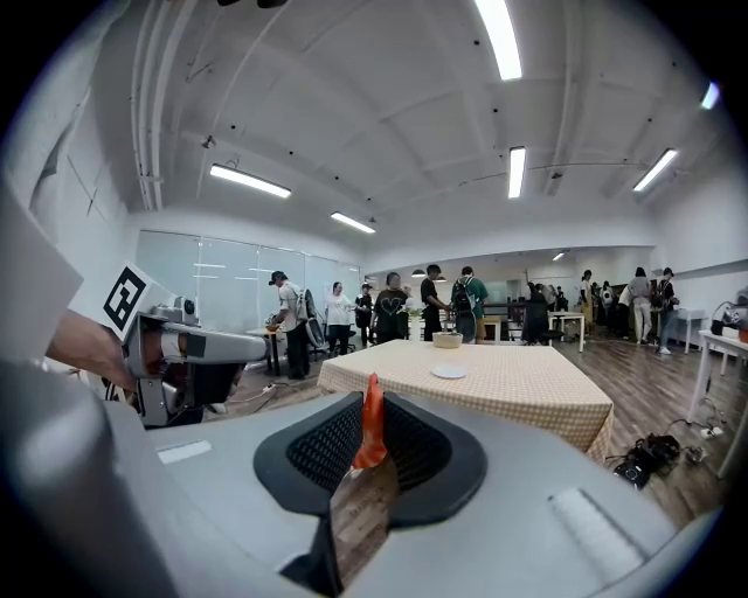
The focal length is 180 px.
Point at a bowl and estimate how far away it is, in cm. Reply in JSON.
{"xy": [447, 340], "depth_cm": 112.1}
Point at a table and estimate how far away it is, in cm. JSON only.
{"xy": [527, 391], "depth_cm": 43.2}
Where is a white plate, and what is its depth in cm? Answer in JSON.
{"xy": [447, 373], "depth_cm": 68.0}
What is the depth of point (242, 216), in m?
2.768
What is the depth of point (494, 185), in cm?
290.7
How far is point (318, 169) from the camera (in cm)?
283.7
